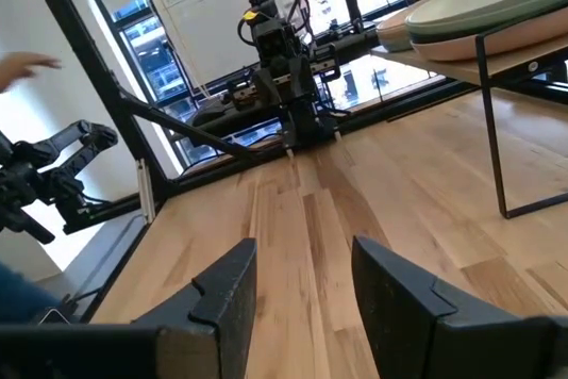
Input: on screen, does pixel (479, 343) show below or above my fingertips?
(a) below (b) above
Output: (a) below
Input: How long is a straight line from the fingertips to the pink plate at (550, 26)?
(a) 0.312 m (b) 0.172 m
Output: (a) 0.312 m
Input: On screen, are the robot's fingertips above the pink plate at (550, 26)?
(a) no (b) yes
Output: (a) no
